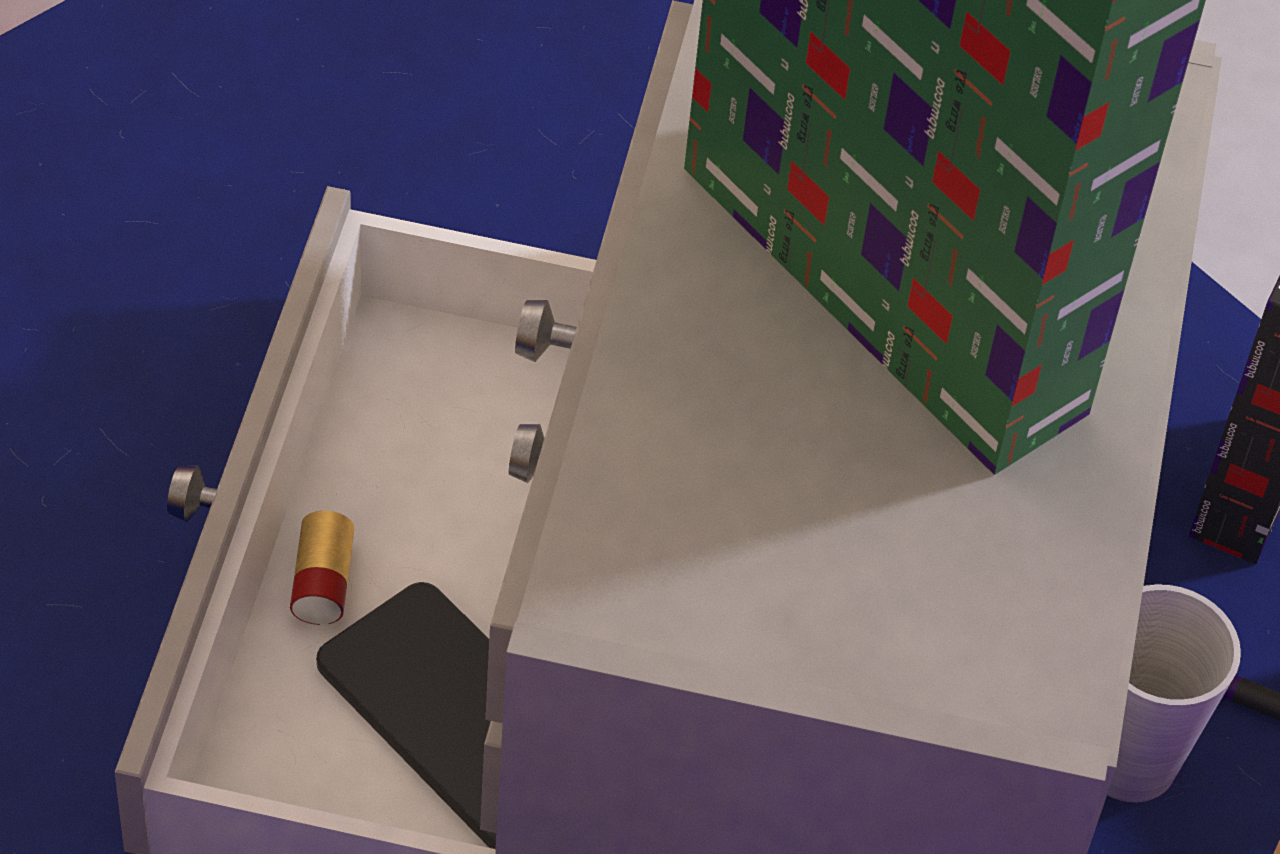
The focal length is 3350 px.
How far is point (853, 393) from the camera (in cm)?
138.6
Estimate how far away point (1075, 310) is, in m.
1.304
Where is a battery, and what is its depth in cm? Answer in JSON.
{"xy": [322, 567], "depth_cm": 160.8}
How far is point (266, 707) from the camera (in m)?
1.590
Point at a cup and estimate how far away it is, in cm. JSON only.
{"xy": [1171, 667], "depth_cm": 159.5}
